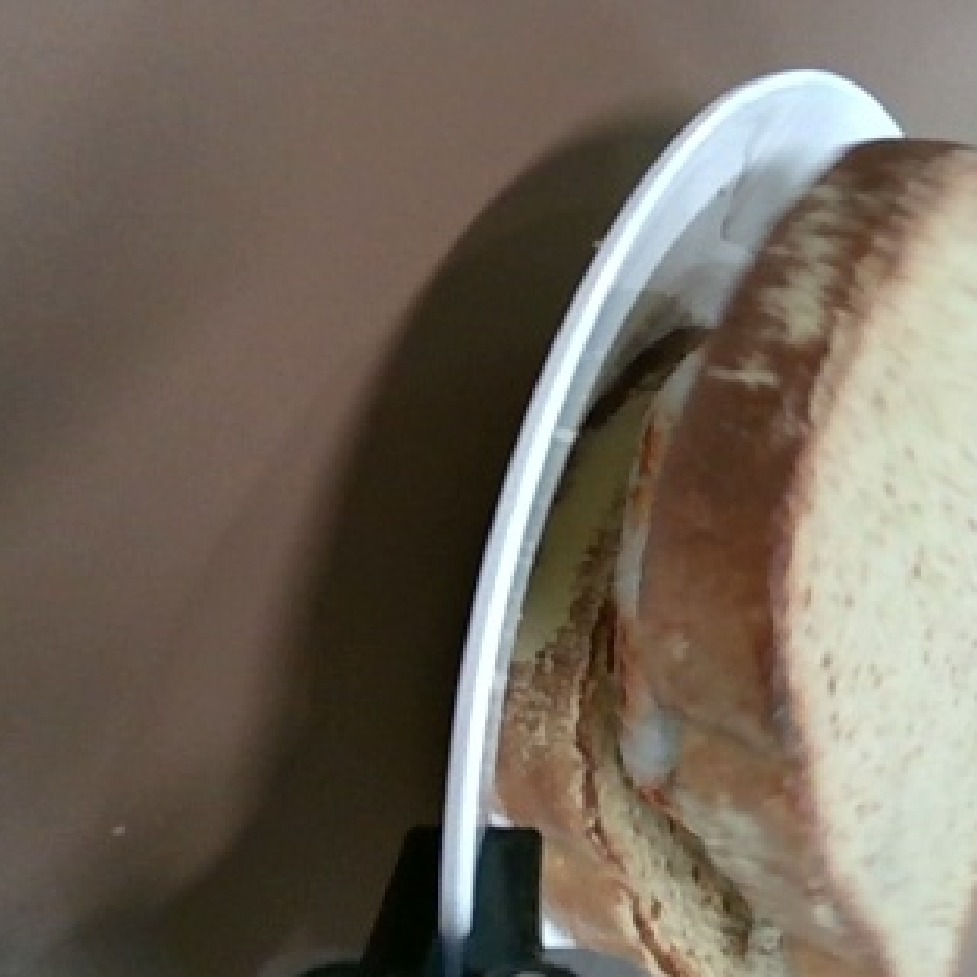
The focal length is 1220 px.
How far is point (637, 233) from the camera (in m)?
0.165
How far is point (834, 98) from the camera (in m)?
0.204
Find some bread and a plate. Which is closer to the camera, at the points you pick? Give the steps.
Bread: pixel (850, 552), depth ≈ 15.5 cm
Plate: pixel (696, 220), depth ≈ 19.5 cm
Comparison: 15.5 < 19.5
Answer: bread
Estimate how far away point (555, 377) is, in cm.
14.4
